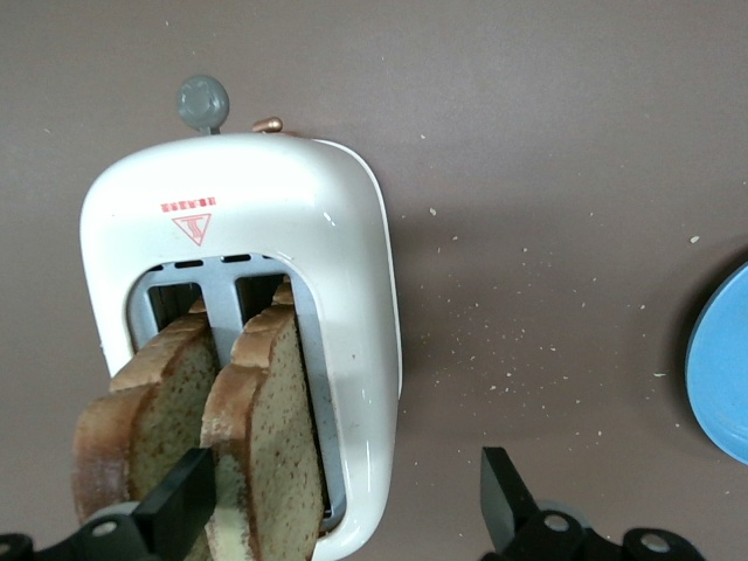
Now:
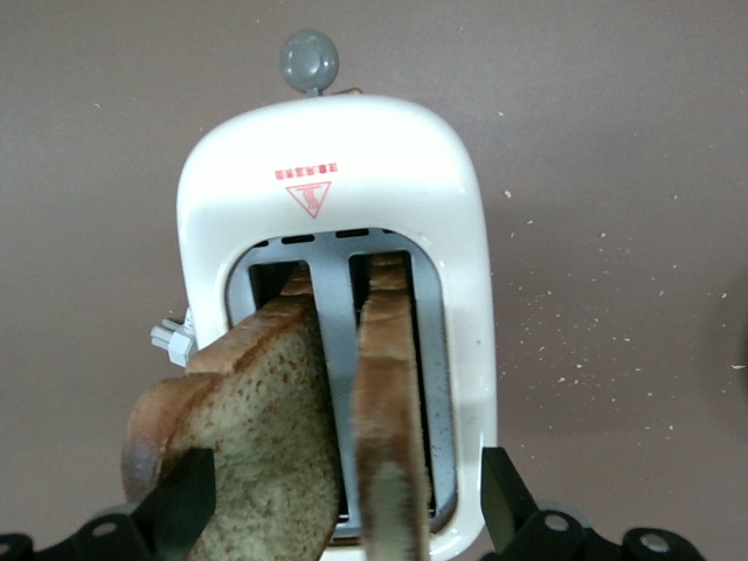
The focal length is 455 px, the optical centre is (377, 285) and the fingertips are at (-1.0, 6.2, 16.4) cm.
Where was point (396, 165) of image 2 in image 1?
[268, 198]
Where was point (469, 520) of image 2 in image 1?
[359, 521]
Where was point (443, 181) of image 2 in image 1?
[311, 212]
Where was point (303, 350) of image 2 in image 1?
[210, 360]
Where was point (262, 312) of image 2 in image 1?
[168, 329]
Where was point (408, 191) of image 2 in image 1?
[279, 221]
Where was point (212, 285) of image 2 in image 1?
[115, 306]
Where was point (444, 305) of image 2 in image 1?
[319, 322]
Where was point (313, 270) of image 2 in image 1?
[205, 291]
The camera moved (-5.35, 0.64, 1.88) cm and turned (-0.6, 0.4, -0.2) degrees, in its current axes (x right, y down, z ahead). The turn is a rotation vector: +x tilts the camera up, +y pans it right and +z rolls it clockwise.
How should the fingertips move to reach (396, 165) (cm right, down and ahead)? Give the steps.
Match in image 1: (268, 198)
Lens distortion: small
Without the rotation = (268, 198) rotated by (0.6, -0.4, 0.2) degrees = (265, 193)
Parallax in x = 265 - 396 = -131 px
Pixels from centre = 265 - 377 = -112 px
Depth = (focal length * move right - pixels from centre * move ahead) / parallax = (455 * (-5.35) - (-112) * 1.88) / (-131) = (-2434.25 - (-210.56)) / (-131) = -2223.69 / (-131) = 17.0 cm
Right of the camera = (x - centre x) * depth / focal length = (396 - 377) * 17.0 / 455 = 0.7 cm
Down from the camera = (y - centre y) * depth / focal length = (165 - 285) * 17.0 / 455 = -4.5 cm
Offset = (right, down, depth) - fingertips = (0.7, -4.5, 17.0) - (-1.0, 6.2, 16.4) = (1.7, -10.7, 0.6) cm
Would closing now pinch that exact spot? no
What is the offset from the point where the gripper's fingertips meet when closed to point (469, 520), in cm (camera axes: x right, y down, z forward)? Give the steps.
Match in image 1: (359, 521)
Lens distortion: small
Without the rotation = (359, 521) rotated by (0.6, -0.4, 0.2) degrees = (355, 515)
Parallax in x = 355 - 469 = -114 px
Pixels from centre = 355 - 377 = -22 px
Depth = (focal length * move right - pixels from centre * move ahead) / parallax = (455 * (-5.35) - (-22) * 1.88) / (-114) = (-2434.25 - (-41.36)) / (-114) = -2392.89 / (-114) = 21.0 cm
Right of the camera ~ 4.3 cm
Down from the camera ~ 11.0 cm
Offset = (right, down, depth) - fingertips = (4.3, 11.0, 21.0) - (-1.0, 6.2, 16.4) = (5.3, 4.8, 4.6) cm
Would closing now pinch that exact spot? no
